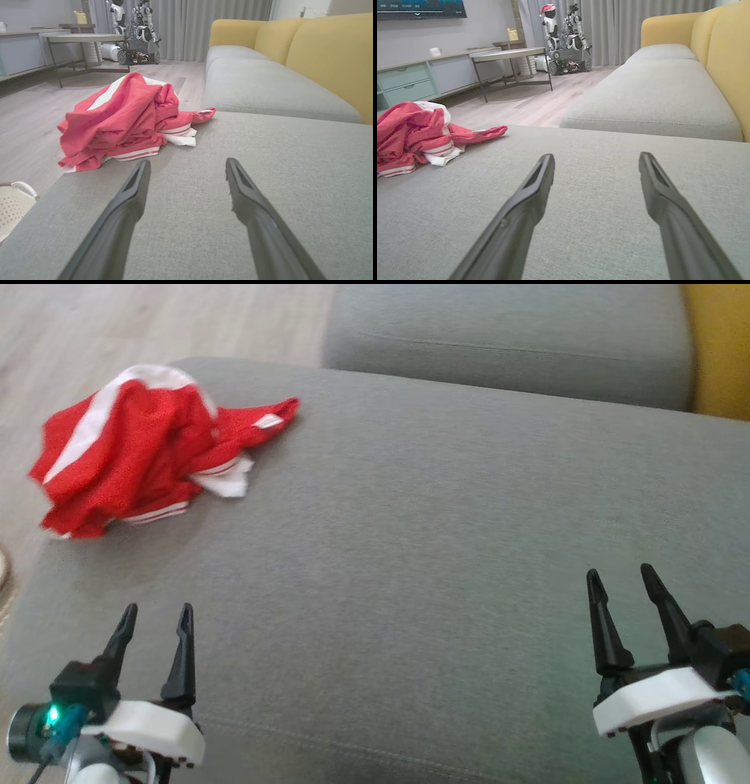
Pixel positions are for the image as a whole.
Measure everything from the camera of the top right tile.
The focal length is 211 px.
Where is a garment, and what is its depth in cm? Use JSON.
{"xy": [401, 140], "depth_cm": 39.0}
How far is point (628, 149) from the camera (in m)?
0.392
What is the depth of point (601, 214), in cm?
25.7
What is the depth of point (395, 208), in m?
0.315
